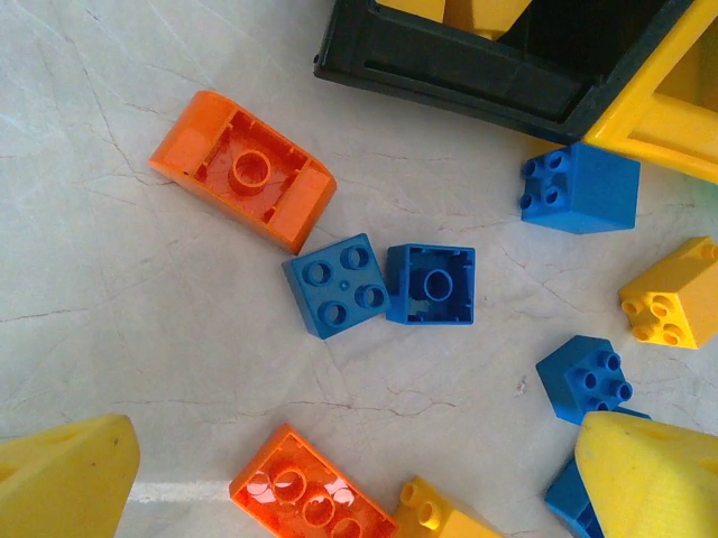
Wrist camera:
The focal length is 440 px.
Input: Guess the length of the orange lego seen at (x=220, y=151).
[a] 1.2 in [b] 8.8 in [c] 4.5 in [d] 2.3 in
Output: d
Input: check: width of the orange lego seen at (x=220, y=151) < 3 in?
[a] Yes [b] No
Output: a
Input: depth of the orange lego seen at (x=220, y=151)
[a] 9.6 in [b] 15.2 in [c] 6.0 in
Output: c
